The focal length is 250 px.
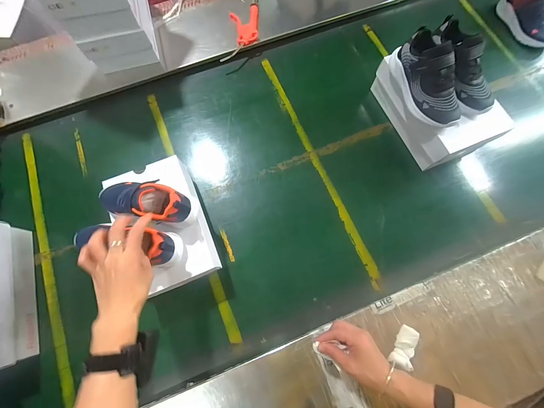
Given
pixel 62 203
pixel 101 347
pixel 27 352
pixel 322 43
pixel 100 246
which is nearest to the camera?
pixel 101 347

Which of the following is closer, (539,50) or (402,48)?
(402,48)

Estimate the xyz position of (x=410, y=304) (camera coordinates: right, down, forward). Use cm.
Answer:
(30.7, 22.3, 56.1)

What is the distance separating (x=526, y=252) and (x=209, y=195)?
80.3 cm

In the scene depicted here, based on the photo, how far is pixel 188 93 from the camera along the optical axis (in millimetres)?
744

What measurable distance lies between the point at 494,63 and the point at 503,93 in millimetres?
107

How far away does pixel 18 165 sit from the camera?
0.69m

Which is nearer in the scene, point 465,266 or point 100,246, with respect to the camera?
point 100,246

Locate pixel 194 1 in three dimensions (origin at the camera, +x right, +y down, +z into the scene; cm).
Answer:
(-24.9, -65.0, 81.2)

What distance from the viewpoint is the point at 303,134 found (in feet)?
2.31

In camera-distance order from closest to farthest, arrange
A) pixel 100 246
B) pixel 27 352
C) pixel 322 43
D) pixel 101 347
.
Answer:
pixel 101 347 < pixel 100 246 < pixel 27 352 < pixel 322 43

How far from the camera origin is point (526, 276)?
0.61 metres

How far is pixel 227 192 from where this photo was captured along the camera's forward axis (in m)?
0.66

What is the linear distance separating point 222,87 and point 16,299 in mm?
705

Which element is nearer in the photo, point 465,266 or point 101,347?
point 101,347

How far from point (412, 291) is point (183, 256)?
0.51 meters

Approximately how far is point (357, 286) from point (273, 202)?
0.32 m

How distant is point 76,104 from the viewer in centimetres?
71.3

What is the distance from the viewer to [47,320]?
57.4 centimetres

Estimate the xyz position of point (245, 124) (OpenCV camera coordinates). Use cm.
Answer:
(-7.5, -22.5, 71.4)

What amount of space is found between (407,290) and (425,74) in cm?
47.9

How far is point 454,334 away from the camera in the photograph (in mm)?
554

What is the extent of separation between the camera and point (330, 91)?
812mm
